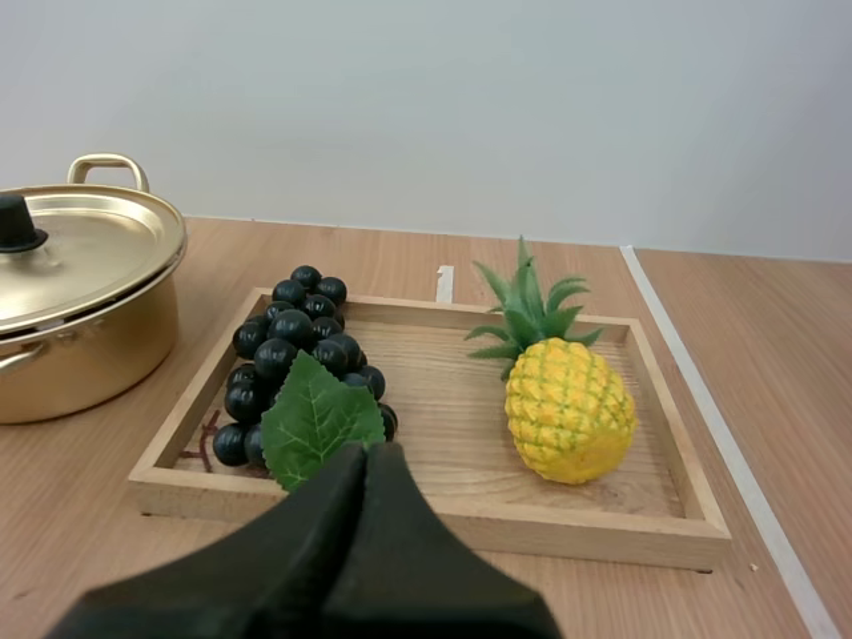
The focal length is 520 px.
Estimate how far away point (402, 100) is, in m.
0.416
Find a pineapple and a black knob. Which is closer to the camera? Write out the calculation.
Pineapple: at (569, 405), depth ≈ 22.2 cm
Black knob: at (19, 236), depth ≈ 27.3 cm
Comparison: 22.2 < 27.3
Closer: pineapple
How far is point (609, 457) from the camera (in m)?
0.230
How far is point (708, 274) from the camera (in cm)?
44.2
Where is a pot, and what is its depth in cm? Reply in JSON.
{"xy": [89, 252], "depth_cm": 28.4}
